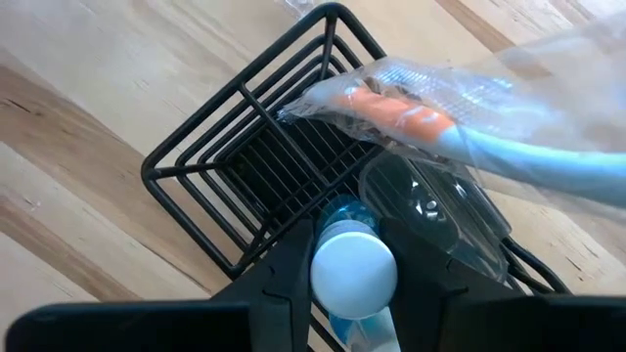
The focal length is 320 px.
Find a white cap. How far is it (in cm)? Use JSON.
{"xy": [353, 265], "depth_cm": 7.8}
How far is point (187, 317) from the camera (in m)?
0.035
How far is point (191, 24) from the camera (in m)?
0.173
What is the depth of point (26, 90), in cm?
17.4
